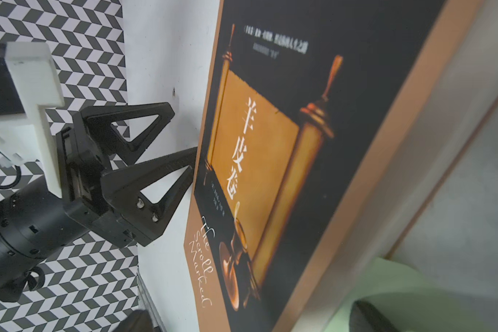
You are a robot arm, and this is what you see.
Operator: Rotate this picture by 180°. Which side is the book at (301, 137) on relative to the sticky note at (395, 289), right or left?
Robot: right
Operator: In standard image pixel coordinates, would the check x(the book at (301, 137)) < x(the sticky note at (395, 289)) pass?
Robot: yes
